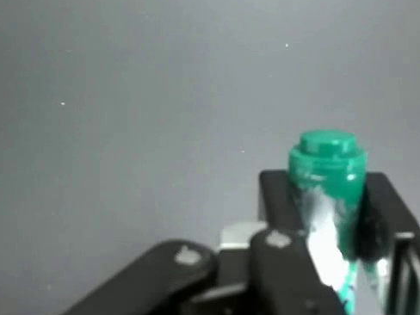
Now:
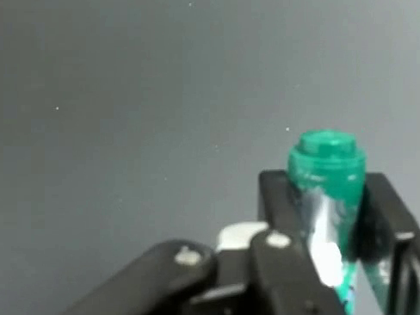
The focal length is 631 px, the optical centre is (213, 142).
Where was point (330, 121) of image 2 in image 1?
[112, 90]
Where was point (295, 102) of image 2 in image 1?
[71, 74]
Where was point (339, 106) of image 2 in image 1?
[121, 71]
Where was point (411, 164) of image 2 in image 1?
[205, 126]
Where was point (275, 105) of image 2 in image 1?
[48, 80]
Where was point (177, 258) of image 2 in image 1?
on the gripper
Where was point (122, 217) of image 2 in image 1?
out of view
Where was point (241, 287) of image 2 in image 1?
on the gripper
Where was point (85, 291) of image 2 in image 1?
out of view
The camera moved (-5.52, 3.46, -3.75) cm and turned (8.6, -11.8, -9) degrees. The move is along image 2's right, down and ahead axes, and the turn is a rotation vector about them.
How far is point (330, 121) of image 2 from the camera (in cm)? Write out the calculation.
In image 1: (112, 90)
Lens distortion: small
Corrected for the turn = (112, 90) rotated by (-8.6, 11.8, 9) degrees = (244, 180)
Shift in x = 244 − 330 = -86 px
Pixels from centre = 244 − 213 = 31 px
Depth = (focal length × move right − pixels from centre × move ahead) ÷ shift = (631 × (-5.52) − 31 × (-3.75)) ÷ (-86) = (-3483.12 − (-116.25)) ÷ (-86) = -3366.87 ÷ (-86) = 39.1 cm
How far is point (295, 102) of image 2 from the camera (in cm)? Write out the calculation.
In image 1: (71, 74)
Lens distortion: small
Corrected for the turn = (71, 74) rotated by (-8.6, 11.8, 9) degrees = (208, 159)
Shift in x = 208 − 295 = -87 px
Pixels from centre = 208 − 213 = -5 px
Depth = (focal length × move right − pixels from centre × move ahead) ÷ shift = (631 × (-5.52) − (-5) × (-3.75)) ÷ (-87) = (-3483.12 − 18.75) ÷ (-87) = -3501.87 ÷ (-87) = 40.3 cm
